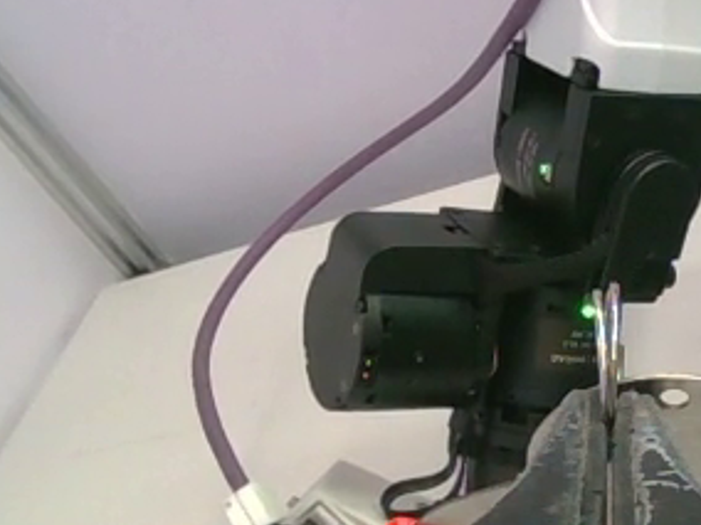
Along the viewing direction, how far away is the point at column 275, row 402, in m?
0.796
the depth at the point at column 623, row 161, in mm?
360
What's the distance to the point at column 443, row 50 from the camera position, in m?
0.887
